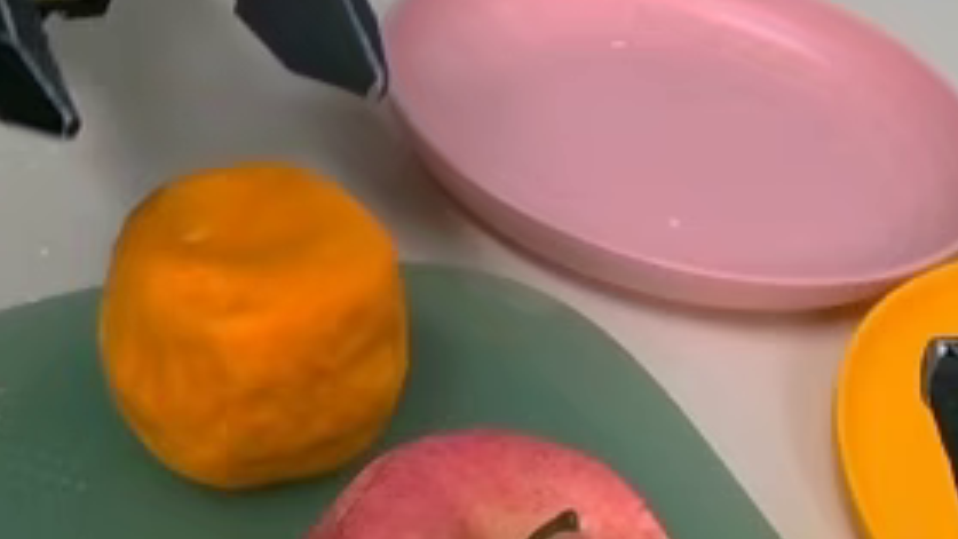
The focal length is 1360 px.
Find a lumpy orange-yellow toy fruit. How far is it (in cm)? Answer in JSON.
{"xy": [255, 290], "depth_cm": 27.1}
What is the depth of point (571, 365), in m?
0.349
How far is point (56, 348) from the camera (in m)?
0.331
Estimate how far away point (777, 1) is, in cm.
48.9
